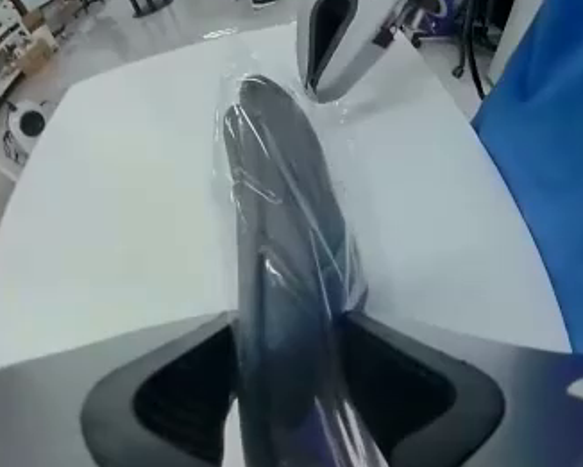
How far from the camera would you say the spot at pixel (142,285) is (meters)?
0.226 meters.
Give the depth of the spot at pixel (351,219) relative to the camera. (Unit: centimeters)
22.5 centimeters.
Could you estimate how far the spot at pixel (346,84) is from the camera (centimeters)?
17.8 centimeters.
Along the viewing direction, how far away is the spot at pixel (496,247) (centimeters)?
19.6 centimeters.
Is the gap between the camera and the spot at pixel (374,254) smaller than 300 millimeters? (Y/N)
Y.
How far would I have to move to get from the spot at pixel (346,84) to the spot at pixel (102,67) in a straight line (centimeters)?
299.1 centimeters.
